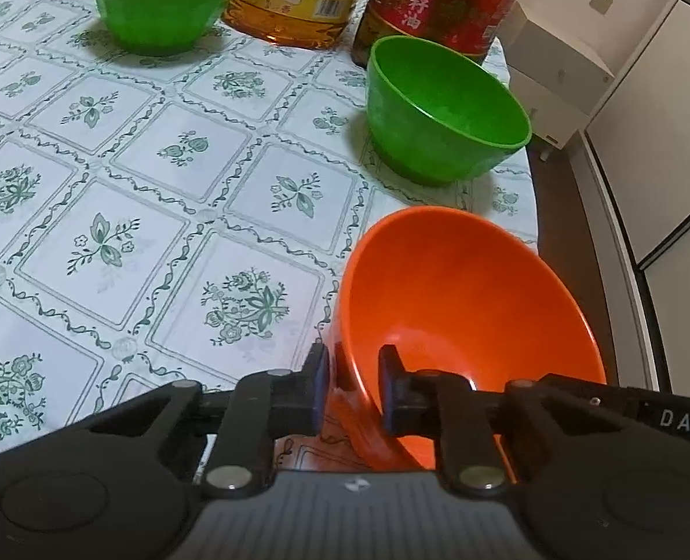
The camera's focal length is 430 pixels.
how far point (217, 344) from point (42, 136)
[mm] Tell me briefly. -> Somewhere around 202 mm.
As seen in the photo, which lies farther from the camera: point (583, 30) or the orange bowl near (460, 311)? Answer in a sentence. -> That would be point (583, 30).
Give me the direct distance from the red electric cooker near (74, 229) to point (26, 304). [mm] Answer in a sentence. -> I can't answer that: there isn't a red electric cooker in the photo.
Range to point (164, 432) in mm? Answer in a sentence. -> It's 74 mm away.
